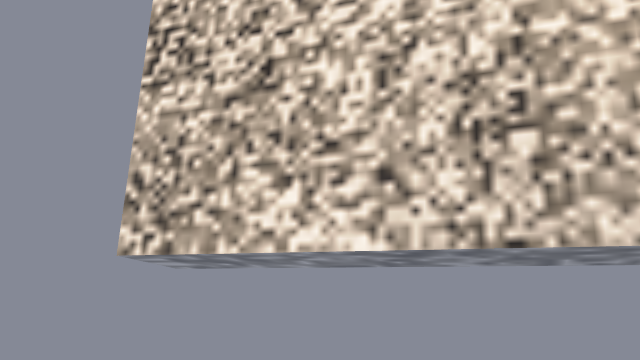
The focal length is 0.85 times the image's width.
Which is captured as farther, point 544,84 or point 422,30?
point 422,30

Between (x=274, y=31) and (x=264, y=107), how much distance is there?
4.0cm

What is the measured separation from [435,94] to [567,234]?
0.251ft

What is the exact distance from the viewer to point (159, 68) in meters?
0.29

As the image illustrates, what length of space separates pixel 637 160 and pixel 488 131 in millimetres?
53

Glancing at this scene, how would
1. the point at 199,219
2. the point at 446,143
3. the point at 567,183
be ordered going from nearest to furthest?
the point at 567,183 < the point at 446,143 < the point at 199,219

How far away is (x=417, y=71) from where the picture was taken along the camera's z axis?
237 millimetres

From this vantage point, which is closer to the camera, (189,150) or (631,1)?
(631,1)

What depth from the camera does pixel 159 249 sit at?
260mm

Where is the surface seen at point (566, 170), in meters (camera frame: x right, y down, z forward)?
(0.092, -0.004, 0.204)

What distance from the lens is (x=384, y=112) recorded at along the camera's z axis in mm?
237

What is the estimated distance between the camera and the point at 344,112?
0.24 meters

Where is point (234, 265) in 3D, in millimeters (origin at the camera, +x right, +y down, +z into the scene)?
(-45, 45, 287)

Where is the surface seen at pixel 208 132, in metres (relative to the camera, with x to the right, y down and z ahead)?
(-0.055, -0.023, 0.268)

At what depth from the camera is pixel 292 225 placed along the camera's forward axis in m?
0.24

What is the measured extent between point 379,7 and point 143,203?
14.7cm

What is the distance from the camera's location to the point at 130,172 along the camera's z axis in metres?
0.28

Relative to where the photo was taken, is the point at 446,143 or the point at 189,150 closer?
the point at 446,143

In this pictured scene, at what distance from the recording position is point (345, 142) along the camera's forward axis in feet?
0.79

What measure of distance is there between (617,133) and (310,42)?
13.7cm

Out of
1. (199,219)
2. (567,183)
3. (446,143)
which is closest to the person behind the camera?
(567,183)

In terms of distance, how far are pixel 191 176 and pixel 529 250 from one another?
0.509ft

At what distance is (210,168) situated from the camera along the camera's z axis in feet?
0.86
